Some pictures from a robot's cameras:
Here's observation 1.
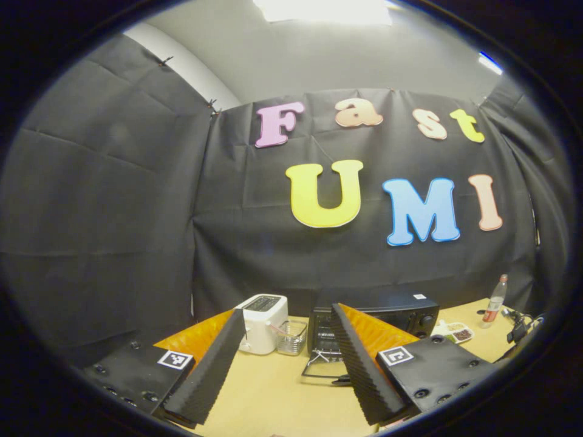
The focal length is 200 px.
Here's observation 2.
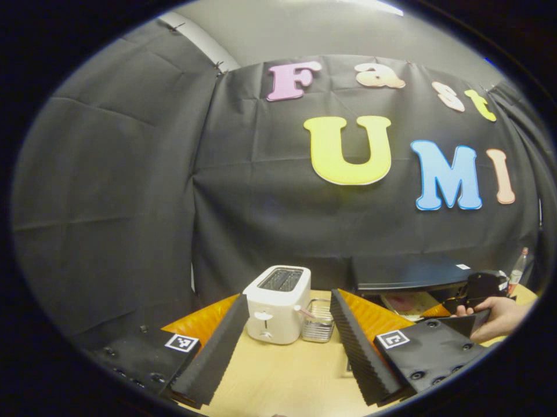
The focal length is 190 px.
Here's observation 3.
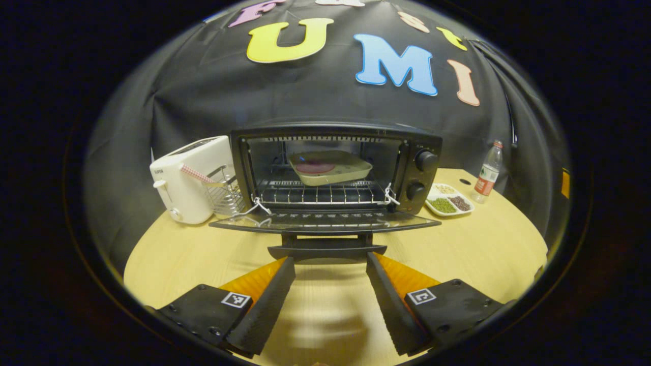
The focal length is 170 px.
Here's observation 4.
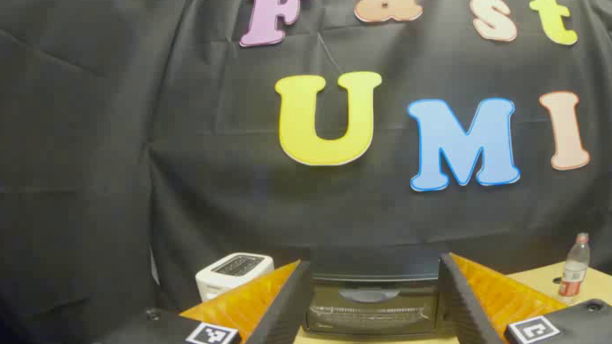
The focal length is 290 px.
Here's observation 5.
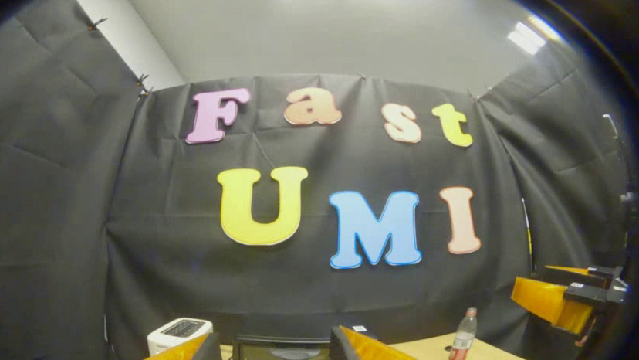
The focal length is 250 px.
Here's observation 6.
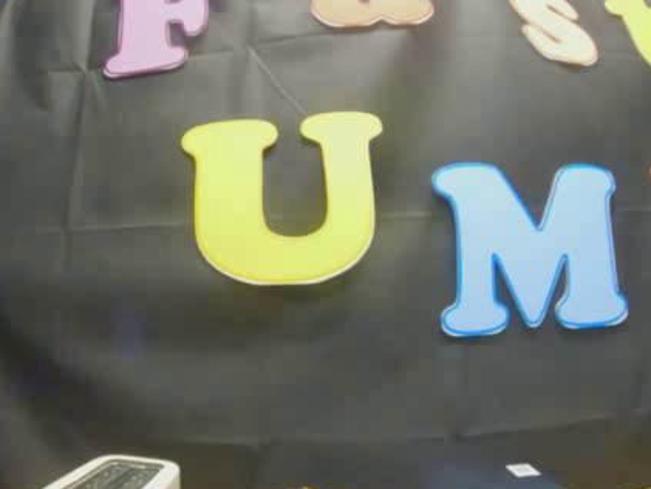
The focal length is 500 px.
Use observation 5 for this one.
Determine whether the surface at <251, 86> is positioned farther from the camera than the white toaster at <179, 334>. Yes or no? yes
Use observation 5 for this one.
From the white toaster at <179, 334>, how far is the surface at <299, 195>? around 0.698 m
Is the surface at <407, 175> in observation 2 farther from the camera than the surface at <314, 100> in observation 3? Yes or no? yes
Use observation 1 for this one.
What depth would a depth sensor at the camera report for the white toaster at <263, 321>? around 0.451 m
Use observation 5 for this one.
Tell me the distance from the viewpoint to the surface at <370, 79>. around 1.384 m
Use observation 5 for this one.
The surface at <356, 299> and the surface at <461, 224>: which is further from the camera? the surface at <461, 224>
